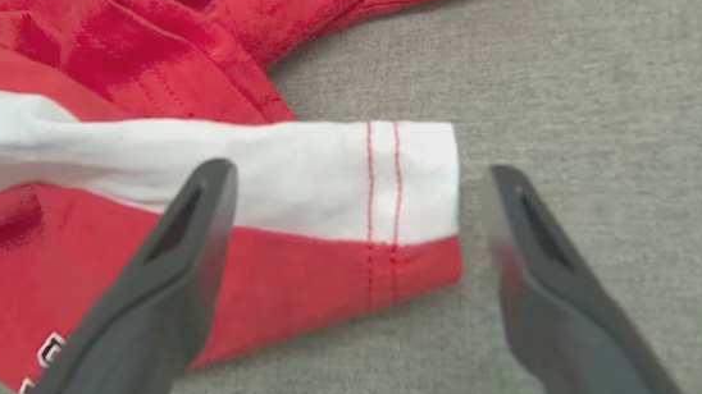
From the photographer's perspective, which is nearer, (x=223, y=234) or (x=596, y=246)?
(x=223, y=234)

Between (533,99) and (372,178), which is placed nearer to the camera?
(372,178)

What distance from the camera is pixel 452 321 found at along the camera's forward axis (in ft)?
0.459

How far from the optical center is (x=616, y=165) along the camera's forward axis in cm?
14.2

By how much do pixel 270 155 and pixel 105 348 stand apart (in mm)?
59

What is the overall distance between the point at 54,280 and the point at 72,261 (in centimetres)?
1.3

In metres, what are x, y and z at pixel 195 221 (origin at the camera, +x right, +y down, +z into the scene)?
(-0.022, 0.003, 0.090)

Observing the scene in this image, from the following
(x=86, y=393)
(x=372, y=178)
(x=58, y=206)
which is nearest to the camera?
(x=86, y=393)

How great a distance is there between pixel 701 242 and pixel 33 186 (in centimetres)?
14.8

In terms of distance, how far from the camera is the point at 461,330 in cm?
13.9

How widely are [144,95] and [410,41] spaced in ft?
0.240

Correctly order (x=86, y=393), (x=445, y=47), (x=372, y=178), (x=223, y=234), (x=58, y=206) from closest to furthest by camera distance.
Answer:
(x=86, y=393) < (x=223, y=234) < (x=372, y=178) < (x=58, y=206) < (x=445, y=47)

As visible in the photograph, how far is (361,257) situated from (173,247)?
0.045 m

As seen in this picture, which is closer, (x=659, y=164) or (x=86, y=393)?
(x=86, y=393)

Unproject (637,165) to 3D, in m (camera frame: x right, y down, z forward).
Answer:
(0.065, -0.007, 0.141)

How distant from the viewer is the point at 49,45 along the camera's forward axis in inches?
6.83

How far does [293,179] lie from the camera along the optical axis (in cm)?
12.3

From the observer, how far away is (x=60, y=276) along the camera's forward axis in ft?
0.491

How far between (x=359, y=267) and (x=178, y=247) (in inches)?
1.82

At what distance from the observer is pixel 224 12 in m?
0.164

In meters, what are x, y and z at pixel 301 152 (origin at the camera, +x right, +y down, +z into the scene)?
(-0.010, -0.009, 0.123)

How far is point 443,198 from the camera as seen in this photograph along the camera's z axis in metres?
0.119

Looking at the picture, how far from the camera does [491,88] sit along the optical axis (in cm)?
15.9
